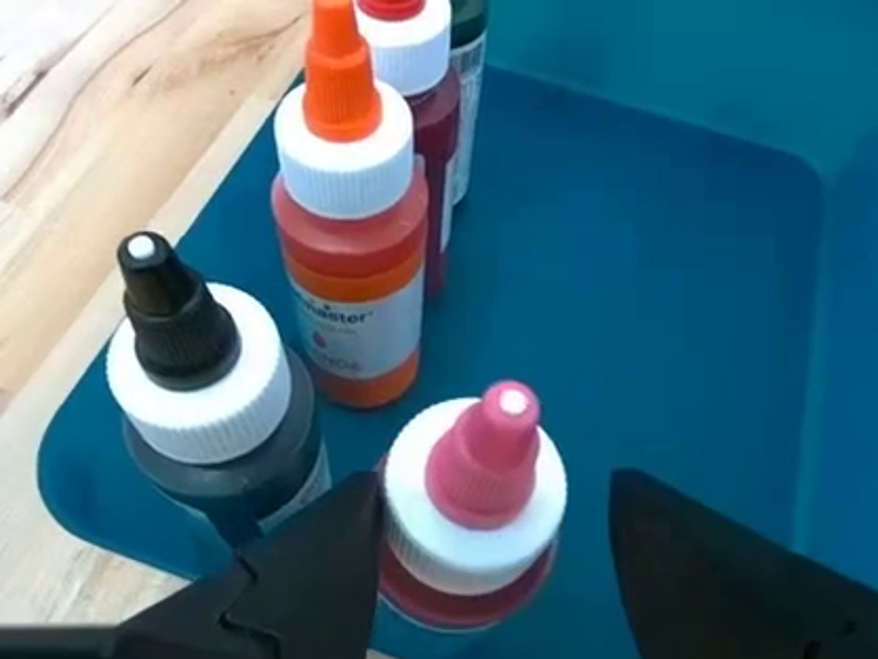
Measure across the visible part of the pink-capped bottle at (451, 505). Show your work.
Real size ≈ 2.6 cm
Edge pixels: (387, 503), (563, 509)
Size in the image = sqrt((563 - 387)^2 + (509 - 503)^2) = 176 px
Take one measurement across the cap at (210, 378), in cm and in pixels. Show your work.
Real size ≈ 2.9 cm
Edge pixels: (125, 322), (278, 423)
Size in the image = sqrt((278 - 125)^2 + (423 - 322)^2) = 183 px
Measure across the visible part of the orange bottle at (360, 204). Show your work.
Real size ≈ 3.3 cm
Edge pixels: (272, 204), (426, 204)
Size in the image = 426 - 272 = 154 px
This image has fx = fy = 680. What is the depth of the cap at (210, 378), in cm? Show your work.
Distance = focal length * real size / size in the image = 680 * 2.9 / 183 = 10.8 cm
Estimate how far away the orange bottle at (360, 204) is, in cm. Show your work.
Distance = focal length * real size / size in the image = 680 * 3.3 / 154 = 14.6 cm
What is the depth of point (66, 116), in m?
0.264
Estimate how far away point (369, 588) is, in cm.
9.4
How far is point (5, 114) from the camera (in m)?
0.263
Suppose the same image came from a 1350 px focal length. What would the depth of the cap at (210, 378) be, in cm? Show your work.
Distance = focal length * real size / size in the image = 1350 * 2.9 / 183 = 21.4 cm
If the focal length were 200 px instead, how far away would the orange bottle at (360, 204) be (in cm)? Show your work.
Distance = focal length * real size / size in the image = 200 * 3.3 / 154 = 4.3 cm
